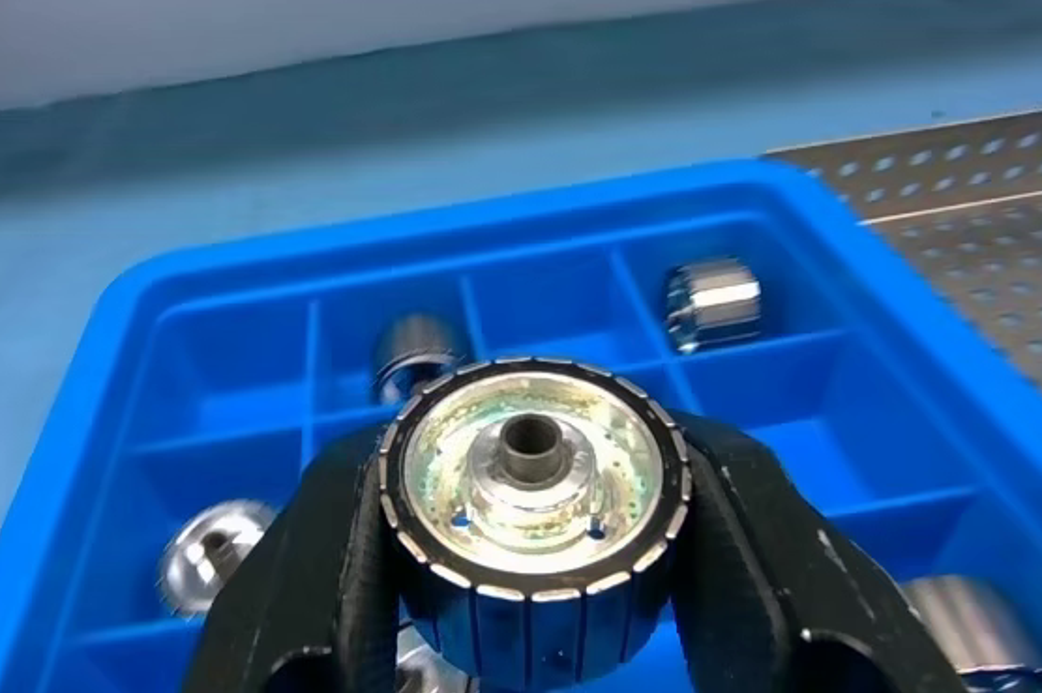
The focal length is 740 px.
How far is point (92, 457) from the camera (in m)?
0.18
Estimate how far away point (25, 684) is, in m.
0.14
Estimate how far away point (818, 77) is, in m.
0.41
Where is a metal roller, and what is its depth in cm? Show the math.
Pixel: (533, 474)
Edges: (503, 361), (584, 679)
Size in the image = √((584 - 503)² + (679 - 361)²) = 328 px
Real size ≈ 4.0 cm
Distance = focal length · real size / size in the image = 740 · 4.0 / 328 = 9.0 cm
